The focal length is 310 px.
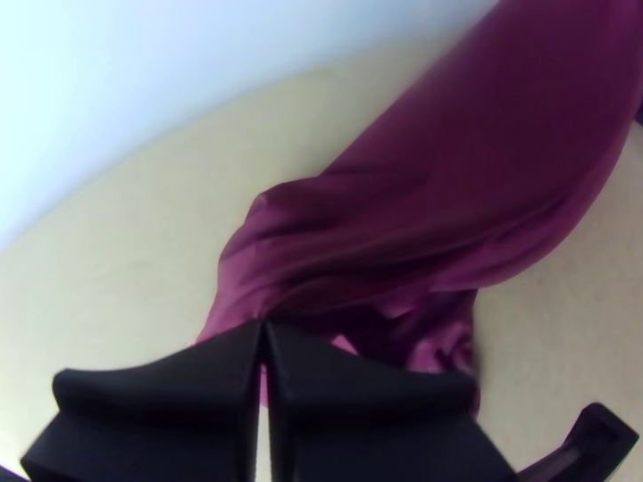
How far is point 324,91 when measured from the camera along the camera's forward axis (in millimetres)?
313

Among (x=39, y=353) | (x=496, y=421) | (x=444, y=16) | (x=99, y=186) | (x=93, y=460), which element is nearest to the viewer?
(x=93, y=460)

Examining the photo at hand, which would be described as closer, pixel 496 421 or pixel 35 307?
pixel 496 421

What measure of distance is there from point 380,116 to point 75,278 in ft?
1.112

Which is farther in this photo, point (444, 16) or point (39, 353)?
point (444, 16)

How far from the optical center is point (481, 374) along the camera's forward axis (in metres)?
0.163

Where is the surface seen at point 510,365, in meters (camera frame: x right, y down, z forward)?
(0.128, 0.078, 0.162)

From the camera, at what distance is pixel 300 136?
0.913 feet

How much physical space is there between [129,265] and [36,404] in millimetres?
176

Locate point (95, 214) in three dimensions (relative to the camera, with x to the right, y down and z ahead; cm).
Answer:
(-23.9, -3.0, 26.3)

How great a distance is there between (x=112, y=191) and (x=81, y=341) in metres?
0.169

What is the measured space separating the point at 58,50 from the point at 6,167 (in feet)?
0.691

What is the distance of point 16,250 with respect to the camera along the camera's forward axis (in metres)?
0.258

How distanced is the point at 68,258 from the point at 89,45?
0.272 meters

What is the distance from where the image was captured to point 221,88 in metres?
0.397

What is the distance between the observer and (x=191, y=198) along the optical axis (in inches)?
10.03

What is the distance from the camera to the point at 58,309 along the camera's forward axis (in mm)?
210

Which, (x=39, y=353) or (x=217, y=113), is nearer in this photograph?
(x=39, y=353)

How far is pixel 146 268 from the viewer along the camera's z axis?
22.3 cm

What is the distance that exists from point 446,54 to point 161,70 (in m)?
0.389

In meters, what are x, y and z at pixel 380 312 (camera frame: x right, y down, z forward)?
(0.036, 0.042, 0.178)

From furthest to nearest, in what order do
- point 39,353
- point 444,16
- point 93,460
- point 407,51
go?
point 444,16 → point 407,51 → point 39,353 → point 93,460

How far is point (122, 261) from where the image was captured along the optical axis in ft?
0.754
